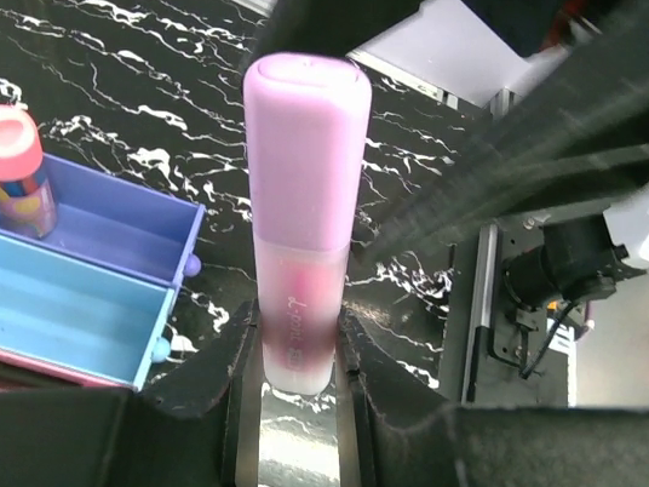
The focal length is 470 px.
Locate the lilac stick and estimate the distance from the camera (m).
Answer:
(306,202), 0.099 m

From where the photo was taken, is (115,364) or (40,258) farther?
(115,364)

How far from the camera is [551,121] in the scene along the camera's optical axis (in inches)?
3.52

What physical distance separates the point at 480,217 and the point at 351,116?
50 millimetres

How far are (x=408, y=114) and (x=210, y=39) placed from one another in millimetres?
263

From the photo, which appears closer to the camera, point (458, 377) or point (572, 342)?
point (458, 377)

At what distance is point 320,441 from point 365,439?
369 mm

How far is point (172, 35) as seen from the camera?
21.15 inches

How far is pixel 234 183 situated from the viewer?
489 mm

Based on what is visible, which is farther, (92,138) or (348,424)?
(92,138)

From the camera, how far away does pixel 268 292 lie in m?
0.125

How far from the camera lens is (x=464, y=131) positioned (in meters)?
0.647

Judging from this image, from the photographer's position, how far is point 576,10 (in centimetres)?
13.0

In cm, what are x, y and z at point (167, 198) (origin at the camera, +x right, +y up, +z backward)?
(-12.8, 3.7, -38.1)

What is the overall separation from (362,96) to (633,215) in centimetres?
42.5

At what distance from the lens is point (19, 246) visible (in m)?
0.329

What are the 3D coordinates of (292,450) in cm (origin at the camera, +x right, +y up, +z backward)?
(-2.8, -18.0, -40.5)

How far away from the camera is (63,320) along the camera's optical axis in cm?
37.8
